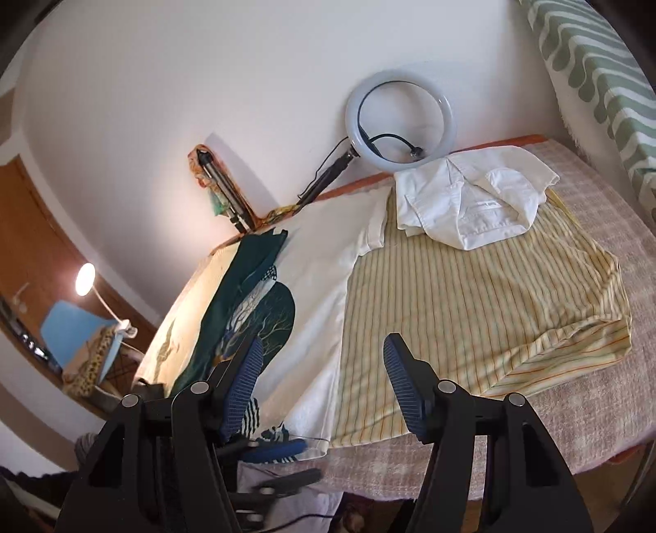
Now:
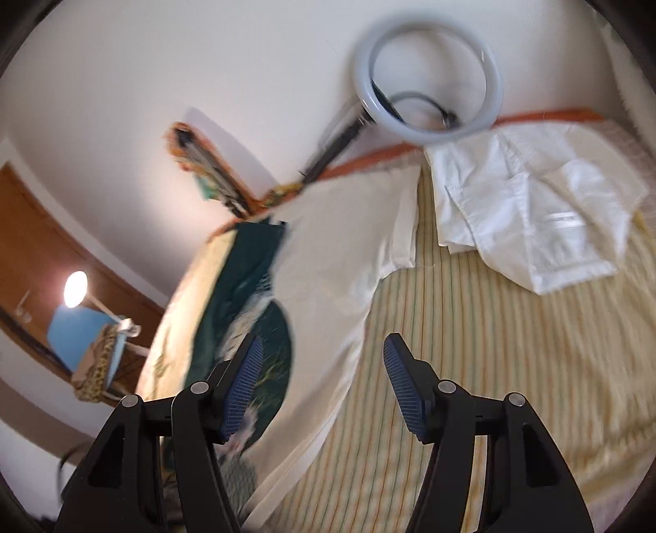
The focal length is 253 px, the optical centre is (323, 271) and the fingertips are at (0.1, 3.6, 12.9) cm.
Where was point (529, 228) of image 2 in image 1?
[460, 213]
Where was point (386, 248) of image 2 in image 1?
[363, 236]
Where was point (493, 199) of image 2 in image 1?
[435, 198]
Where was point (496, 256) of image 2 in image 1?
[436, 231]
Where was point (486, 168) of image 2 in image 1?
[433, 180]
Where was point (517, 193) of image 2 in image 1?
[453, 193]
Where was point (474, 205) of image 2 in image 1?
[422, 203]
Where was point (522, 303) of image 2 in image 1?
[456, 257]
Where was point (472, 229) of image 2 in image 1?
[419, 216]
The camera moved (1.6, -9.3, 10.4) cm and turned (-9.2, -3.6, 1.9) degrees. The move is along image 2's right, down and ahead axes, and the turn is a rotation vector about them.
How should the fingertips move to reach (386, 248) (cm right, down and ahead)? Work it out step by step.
Match in image 1: (363, 236)
Lens distortion: small
With the camera's turn undone = (363, 236) rotated by (9.2, 3.6, -1.9) degrees = (379, 191)
Parallax in y = 191 − 248 = -57 px
Pixels from centre = 191 − 271 = -80 px
Depth = (focal length × move down − pixels from centre × move ahead) ÷ parallax = (253 × (-9.3) − (-80) × 10.4) ÷ (-57) = (-2352.9 − (-832)) ÷ (-57) = -1520.9 ÷ (-57) = 26.7 cm
Right of the camera ≈ 6.8 cm
Down from the camera ≈ -2.5 cm
From the fingertips = (right, down, depth) − fingertips = (6.8, -2.5, 26.7) − (0.1, 3.6, 12.9) = (6.7, -6.1, 13.8) cm
Is that point where the fingertips would close? no
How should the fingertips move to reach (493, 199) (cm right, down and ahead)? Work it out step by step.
Match in image 1: (435, 198)
Lens distortion: significant, but it mostly cancels in the depth
With the camera's turn undone = (435, 198) rotated by (9.2, 3.6, -1.9) degrees = (459, 144)
Parallax in y = 144 − 199 = -55 px
Pixels from centre = 144 − 271 = -127 px
Depth = (focal length × move down − pixels from centre × move ahead) ÷ parallax = (253 × (-9.3) − (-127) × 10.4) ÷ (-55) = (-2352.9 − (-1320.8)) ÷ (-55) = -1032.1 ÷ (-55) = 18.8 cm
Right of the camera ≈ 15.7 cm
Down from the camera ≈ -6.6 cm
From the fingertips = (right, down, depth) − fingertips = (15.7, -6.6, 18.8) − (0.1, 3.6, 12.9) = (15.6, -10.2, 5.9) cm
Is that point where the fingertips would close? no
